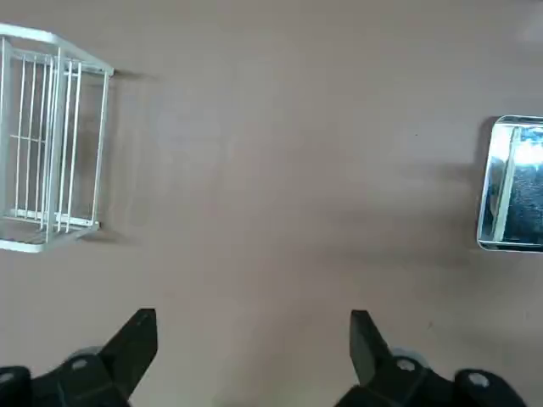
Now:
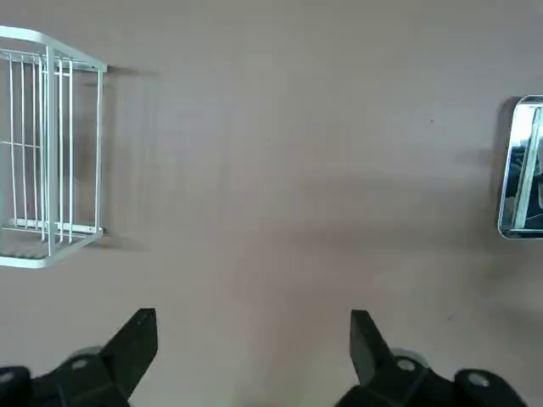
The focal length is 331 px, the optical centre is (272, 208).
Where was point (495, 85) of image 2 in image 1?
[476, 105]
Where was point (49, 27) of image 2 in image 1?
[62, 32]
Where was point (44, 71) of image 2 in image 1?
[54, 71]
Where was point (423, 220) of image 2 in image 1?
[406, 229]
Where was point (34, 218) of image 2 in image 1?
[34, 209]
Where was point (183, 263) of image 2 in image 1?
[174, 259]
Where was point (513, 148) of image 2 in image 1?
[491, 165]
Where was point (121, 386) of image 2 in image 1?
on the gripper
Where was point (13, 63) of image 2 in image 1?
[27, 62]
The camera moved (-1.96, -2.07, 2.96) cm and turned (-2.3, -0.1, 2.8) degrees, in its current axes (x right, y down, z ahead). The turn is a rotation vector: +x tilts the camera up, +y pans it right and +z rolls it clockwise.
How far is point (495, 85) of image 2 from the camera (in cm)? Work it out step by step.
Same point in image 1: (476, 105)
Lens distortion: small
Corrected for the turn = (476, 105) rotated by (2.3, 0.1, -2.8) degrees = (474, 80)
Parallax in x = 474 - 495 = -21 px
Pixels from centre = 474 - 272 = 202 px
Depth = (focal length * move right - pixels from centre * move ahead) / parallax = (331 * (-1.96) - 202 * 2.96) / (-21) = (-648.76 - 597.92) / (-21) = -1246.68 / (-21) = 59.4 cm
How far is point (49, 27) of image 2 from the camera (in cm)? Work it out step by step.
Same point in image 1: (62, 32)
Lens distortion: small
Corrected for the turn = (62, 32) rotated by (2.3, 0.1, -2.8) degrees = (49, 26)
Parallax in y = 26 - 27 = -1 px, too small to triangulate
Depth: about 57.0 cm
